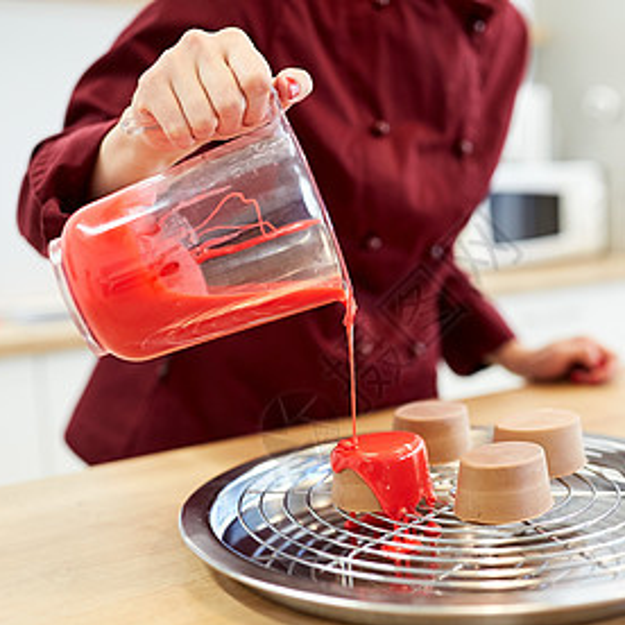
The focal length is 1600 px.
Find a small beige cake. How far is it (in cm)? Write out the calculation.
Location: (503, 483)
Endpoints: (456, 494), (546, 472)
Size in the image = sqrt((546 - 456)**2 + (494 - 472)**2) = 93 px
Real size ~ 5.8 cm
Depth = focal length * real size / size in the image = 1600 * 5.8 / 93 = 99.8 cm
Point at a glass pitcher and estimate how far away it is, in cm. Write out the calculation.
Location: (202, 250)
Endpoints: (66, 300), (322, 204)
Size in the image = sqrt((322 - 66)**2 + (300 - 204)**2) = 273 px
Real size ~ 16.9 cm
Depth = focal length * real size / size in the image = 1600 * 16.9 / 273 = 99.0 cm
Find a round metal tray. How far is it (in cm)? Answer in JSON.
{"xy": [469, 562], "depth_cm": 92.4}
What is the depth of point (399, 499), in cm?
102.0
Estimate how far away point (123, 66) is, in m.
1.286
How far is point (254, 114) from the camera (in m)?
0.990
